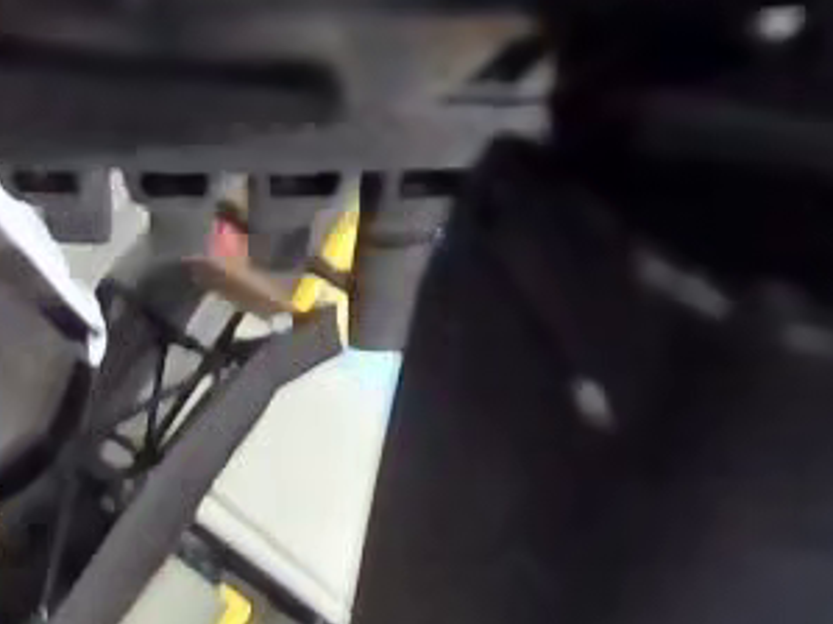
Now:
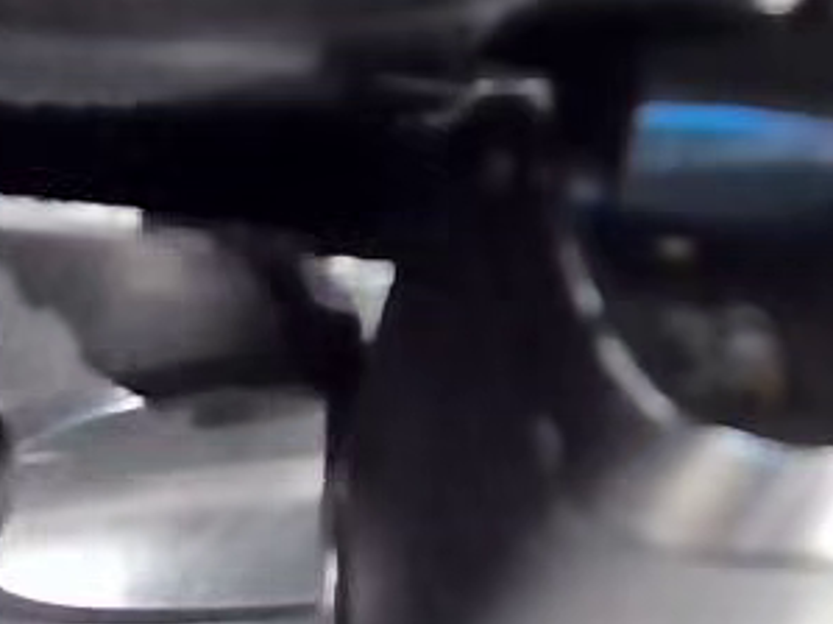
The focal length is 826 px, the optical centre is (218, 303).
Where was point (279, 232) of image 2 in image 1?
moved
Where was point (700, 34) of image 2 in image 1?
on the gripper
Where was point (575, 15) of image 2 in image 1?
on the gripper
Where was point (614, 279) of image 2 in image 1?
moved
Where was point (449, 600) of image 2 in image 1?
on the gripper
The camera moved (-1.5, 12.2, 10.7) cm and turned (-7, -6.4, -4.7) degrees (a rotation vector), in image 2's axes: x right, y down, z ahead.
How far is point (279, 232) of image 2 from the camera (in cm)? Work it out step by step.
Match in image 1: it moved, so can't triangulate
Estimated depth ≈ 8.3 cm
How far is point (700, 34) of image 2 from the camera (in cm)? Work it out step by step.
Match in image 1: it moves with the camera, so can't triangulate
Estimated depth ≈ 5.0 cm
